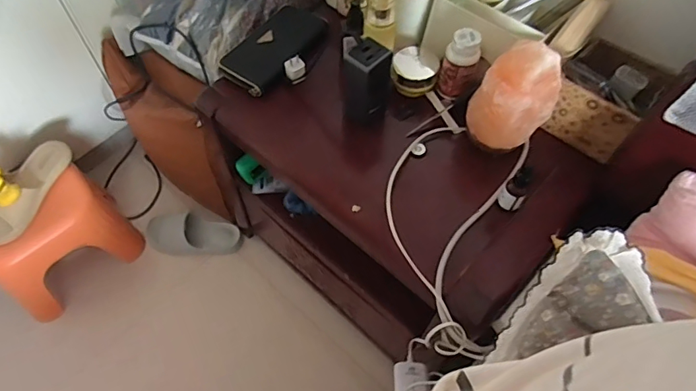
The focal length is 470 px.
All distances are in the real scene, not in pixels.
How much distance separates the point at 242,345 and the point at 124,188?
0.569 m

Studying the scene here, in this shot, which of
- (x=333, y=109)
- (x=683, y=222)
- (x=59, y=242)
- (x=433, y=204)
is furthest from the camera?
(x=59, y=242)

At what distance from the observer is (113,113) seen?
1126 mm

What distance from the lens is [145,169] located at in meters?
1.342

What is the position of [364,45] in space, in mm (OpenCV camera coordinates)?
(22, -213, 670)

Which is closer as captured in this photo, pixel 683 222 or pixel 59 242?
pixel 683 222

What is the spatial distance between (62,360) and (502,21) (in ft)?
3.975

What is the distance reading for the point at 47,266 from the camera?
3.260ft

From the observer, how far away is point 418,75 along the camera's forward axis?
0.785 m

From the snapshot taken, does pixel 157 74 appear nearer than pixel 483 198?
No

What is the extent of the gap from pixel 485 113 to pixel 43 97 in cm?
101.0

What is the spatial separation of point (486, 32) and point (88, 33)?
0.900m

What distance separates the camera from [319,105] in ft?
2.816

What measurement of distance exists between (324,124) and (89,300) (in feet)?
2.633

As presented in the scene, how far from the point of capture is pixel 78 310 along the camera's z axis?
115.4 cm

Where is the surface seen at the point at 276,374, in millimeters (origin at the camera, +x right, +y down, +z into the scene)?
(-186, 460, 1199)

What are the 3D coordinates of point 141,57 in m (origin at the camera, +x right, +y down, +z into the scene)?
(-0.493, -0.330, 1.082)

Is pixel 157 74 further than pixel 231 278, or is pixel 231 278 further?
pixel 231 278

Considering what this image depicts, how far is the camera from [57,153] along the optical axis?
3.320 feet

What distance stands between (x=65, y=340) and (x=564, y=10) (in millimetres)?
1273

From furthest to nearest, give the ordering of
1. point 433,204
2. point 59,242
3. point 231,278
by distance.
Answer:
1. point 231,278
2. point 59,242
3. point 433,204

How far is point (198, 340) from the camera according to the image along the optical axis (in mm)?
1148

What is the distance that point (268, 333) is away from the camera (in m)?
1.222
